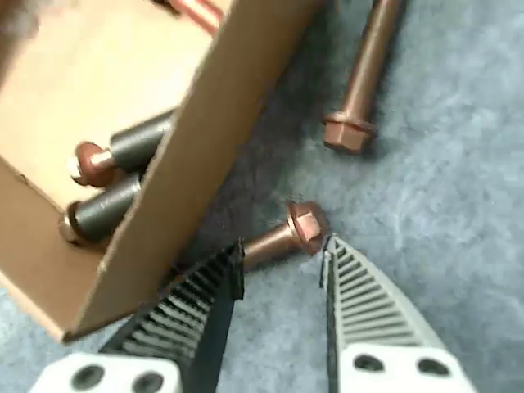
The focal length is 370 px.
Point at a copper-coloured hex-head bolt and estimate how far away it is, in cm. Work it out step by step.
Position in the image: (304, 228)
Edge pixels: (252, 240), (327, 222)
Size in the image = √((327 - 252)² + (240 - 222)²) = 77 px
Real size ≈ 2.9 cm
Depth = focal length × real size / size in the image = 370 × 2.9 / 77 = 13.9 cm
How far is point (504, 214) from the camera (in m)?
0.121
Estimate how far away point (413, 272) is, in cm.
13.0
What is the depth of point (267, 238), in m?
0.137
